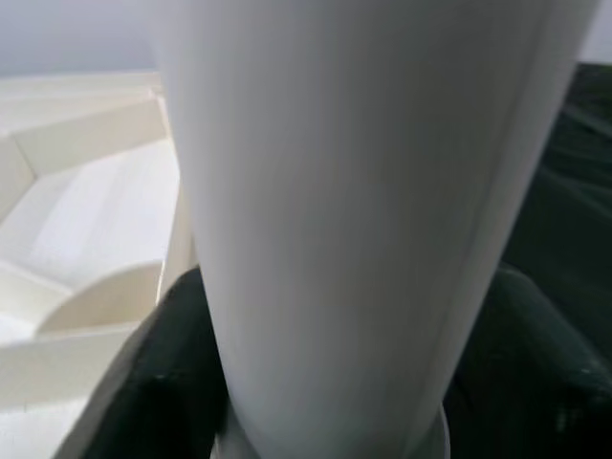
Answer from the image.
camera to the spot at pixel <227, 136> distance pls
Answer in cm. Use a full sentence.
From the viewpoint of this photo, the spot at pixel <227, 136> is 4.6 centimetres away.

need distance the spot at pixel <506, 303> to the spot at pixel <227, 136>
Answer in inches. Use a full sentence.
The spot at pixel <506, 303> and the spot at pixel <227, 136> are 2.1 inches apart.

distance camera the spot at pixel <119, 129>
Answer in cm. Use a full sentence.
The camera sees the spot at pixel <119, 129> at a depth of 27.9 centimetres.

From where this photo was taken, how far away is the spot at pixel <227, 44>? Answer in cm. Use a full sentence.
The spot at pixel <227, 44> appears at a camera distance of 4.1 centimetres.

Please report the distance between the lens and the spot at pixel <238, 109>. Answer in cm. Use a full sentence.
From the lens, the spot at pixel <238, 109> is about 4.4 centimetres away.

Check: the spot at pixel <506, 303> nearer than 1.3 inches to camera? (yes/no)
no

